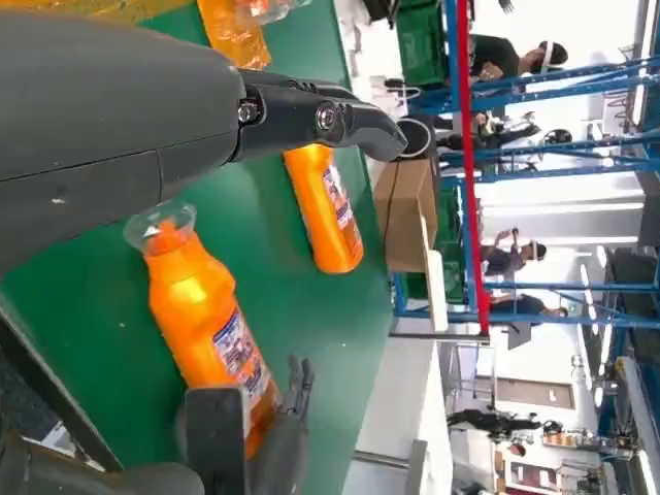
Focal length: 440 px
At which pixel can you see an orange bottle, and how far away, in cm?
(206, 325), 37.9 cm

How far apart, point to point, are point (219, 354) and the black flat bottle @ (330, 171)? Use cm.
I can't tell, because I don't see any black flat bottle.

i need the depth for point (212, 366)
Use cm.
39.2 cm

